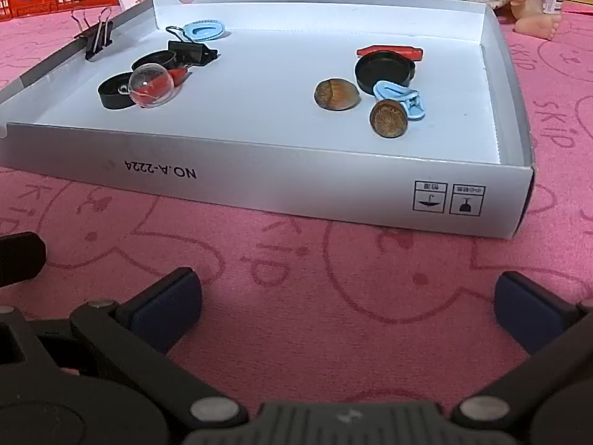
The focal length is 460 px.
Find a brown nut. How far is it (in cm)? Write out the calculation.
Pixel: (389, 121)
Endpoints: (388, 99), (388, 138)
Size in pixels = 138 − 99 = 39 px
Actual size ≈ 1.9 cm
Distance = focal length × actual size ÷ size in pixels = 460 × 1.9 ÷ 39 = 22.4 cm
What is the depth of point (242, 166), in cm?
17.8
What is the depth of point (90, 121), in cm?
25.5
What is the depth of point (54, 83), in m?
0.271
